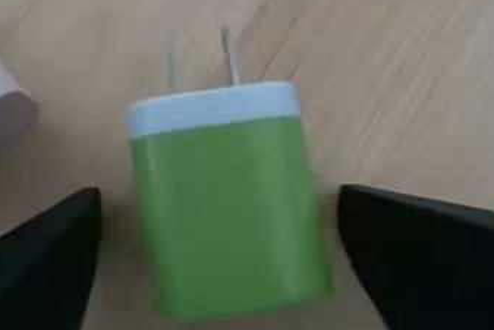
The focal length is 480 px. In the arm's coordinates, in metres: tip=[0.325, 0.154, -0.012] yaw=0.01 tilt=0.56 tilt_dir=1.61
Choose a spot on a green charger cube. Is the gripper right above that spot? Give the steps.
Green charger cube: pixel (223, 179)
Going straight down, the gripper lands at: (226, 209)
Offset right in the image ≈ -0.003 m
Offset up in the image ≈ 0.004 m
Image right, in the arm's axes = (cos(yaw), sin(yaw)) = (cos(0.01), sin(0.01)) = (1.000, 0.010)
Image up, in the arm's axes = (-sin(yaw), cos(yaw)) = (-0.010, 1.000)
Move = offset right × image right + offset up × image up = -0.003 × (1.000, 0.010) + 0.004 × (-0.010, 1.000) = (-0.003, 0.004) m
Target = tip + move = (0.325, 0.154) + (-0.003, 0.004) = (0.322, 0.158) m
Length of the move = √((-0.003)² + 0.004²) = 0.005 m
Lined up (within 0.02 m)? 0.005 < 0.02, so yes
